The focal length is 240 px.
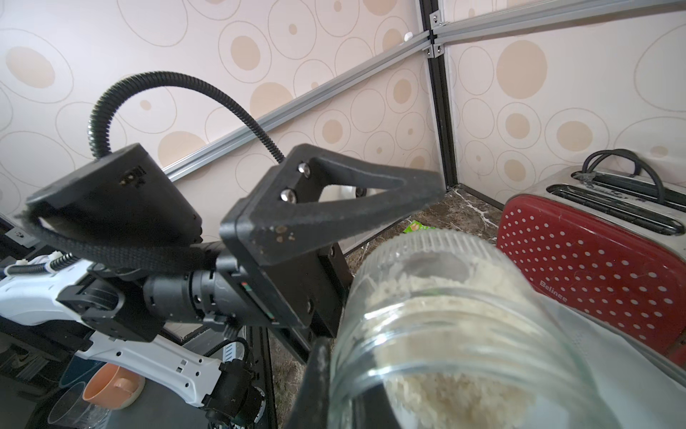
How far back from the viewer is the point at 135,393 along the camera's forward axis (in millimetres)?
635

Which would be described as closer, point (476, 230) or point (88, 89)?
point (88, 89)

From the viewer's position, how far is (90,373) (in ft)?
2.12

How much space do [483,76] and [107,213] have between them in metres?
0.70

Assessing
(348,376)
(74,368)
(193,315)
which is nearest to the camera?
(348,376)

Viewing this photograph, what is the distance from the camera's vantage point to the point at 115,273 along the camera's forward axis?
0.499 feet

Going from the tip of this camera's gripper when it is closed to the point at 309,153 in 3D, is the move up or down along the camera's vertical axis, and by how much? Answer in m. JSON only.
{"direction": "up", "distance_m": 0.080}

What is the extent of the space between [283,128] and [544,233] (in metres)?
0.57

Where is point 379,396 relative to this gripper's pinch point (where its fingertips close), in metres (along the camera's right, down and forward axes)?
(0.010, -0.005, -0.031)

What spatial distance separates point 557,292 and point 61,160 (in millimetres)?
952

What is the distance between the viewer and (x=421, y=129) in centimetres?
73.9

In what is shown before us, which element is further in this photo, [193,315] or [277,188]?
[193,315]

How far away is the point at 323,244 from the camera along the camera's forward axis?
0.10 m

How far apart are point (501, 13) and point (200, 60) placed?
585 mm

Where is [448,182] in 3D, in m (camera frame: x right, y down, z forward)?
(0.373, -0.101, 0.837)

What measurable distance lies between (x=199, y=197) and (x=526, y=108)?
2.520 ft

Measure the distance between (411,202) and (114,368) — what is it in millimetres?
907

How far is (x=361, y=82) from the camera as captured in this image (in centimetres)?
61.6

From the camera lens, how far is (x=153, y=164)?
0.13 m

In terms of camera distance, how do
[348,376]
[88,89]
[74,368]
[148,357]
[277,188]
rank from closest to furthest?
[348,376] < [277,188] < [148,357] < [88,89] < [74,368]

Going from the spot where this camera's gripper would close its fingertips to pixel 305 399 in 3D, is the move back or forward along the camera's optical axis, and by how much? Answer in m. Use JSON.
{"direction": "back", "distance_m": 0.031}

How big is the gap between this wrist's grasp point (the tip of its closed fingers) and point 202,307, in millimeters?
107

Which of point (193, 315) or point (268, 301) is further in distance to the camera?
point (193, 315)

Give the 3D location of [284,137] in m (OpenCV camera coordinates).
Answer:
(-0.144, -0.178, 0.605)

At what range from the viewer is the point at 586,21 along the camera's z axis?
366 millimetres

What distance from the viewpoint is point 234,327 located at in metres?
0.15

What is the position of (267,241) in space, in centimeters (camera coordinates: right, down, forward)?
(-2.9, 1.0, 9.2)
